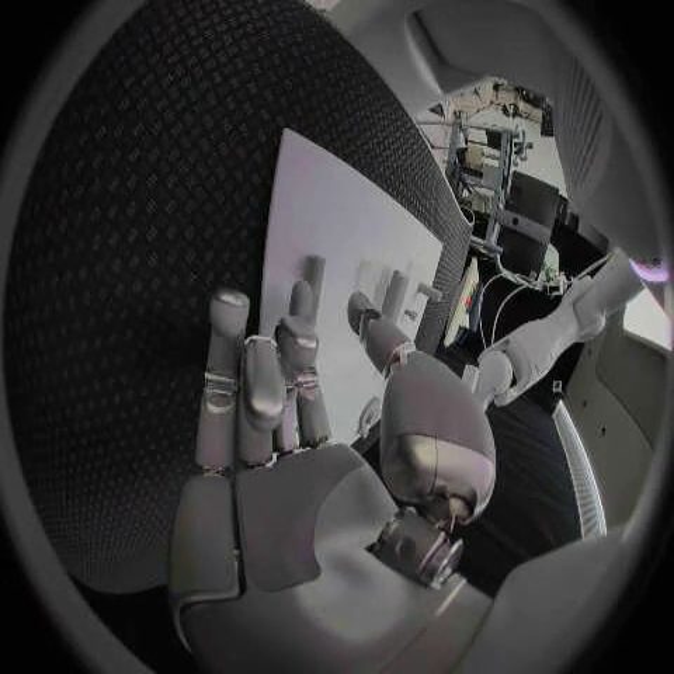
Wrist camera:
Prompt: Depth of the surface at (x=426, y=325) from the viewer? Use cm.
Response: 46.9

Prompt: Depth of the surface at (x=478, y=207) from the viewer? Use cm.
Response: 132.4

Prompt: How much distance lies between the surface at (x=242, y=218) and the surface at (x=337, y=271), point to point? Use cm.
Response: 9.7

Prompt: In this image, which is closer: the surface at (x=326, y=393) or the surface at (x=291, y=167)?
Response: surface at (x=291, y=167)

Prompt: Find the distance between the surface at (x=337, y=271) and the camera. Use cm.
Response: 17.9

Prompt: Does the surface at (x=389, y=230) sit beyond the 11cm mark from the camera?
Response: yep

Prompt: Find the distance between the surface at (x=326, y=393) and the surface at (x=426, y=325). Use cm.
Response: 35.5

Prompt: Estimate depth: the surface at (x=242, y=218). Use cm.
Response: 10.9

